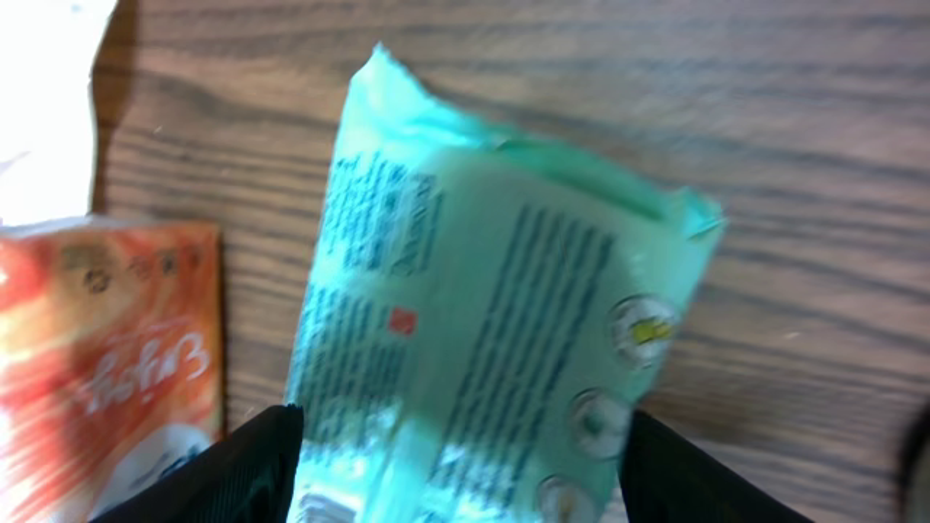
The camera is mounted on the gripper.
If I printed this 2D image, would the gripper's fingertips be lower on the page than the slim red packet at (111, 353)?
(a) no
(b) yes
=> b
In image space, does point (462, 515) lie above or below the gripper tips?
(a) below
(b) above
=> a
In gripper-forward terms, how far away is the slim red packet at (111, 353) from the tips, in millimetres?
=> 7 mm
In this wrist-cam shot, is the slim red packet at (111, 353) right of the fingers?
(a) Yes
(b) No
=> b
